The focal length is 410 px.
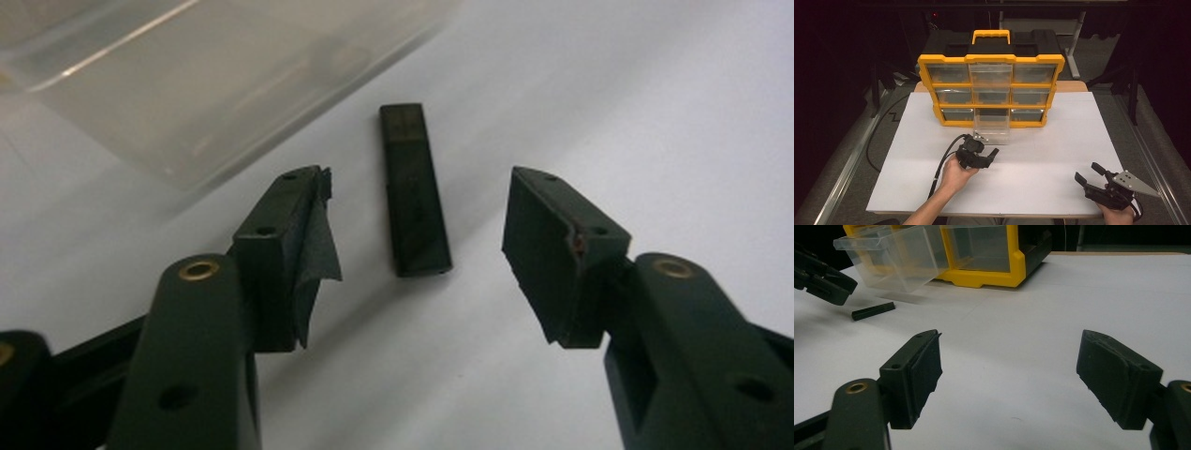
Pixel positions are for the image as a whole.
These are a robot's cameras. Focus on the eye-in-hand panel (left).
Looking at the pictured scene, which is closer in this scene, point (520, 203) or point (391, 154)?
point (520, 203)

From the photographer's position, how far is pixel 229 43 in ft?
0.505

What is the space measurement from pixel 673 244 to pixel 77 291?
20.1 centimetres

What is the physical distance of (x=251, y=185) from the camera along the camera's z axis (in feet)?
0.458

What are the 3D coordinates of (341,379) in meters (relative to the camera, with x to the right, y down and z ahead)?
(-0.017, 0.047, 0.125)

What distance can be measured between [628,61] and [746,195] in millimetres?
70

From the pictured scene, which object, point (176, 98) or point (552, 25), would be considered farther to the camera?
point (552, 25)

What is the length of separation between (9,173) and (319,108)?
10.4 centimetres

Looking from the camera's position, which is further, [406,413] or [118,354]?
[406,413]

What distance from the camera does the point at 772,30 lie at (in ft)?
0.585

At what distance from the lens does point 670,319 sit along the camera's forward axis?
0.061m

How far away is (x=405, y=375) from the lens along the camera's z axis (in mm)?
127

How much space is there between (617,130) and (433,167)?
0.257ft

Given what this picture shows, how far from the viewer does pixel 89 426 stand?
0.063m

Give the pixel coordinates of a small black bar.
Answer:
[416, 192]

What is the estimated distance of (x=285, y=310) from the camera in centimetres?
7.9

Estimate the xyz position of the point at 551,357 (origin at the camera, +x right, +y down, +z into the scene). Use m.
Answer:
(0.050, 0.043, 0.132)

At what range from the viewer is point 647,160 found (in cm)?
15.6
